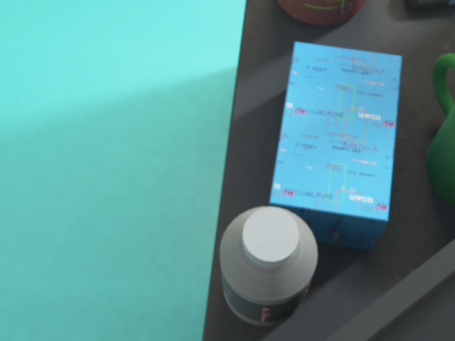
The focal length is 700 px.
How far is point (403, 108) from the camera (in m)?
0.530
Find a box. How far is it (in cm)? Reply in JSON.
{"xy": [338, 143], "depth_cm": 44.8}
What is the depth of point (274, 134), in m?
0.523
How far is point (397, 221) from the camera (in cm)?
49.5
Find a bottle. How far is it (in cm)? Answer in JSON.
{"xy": [266, 264], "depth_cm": 37.3}
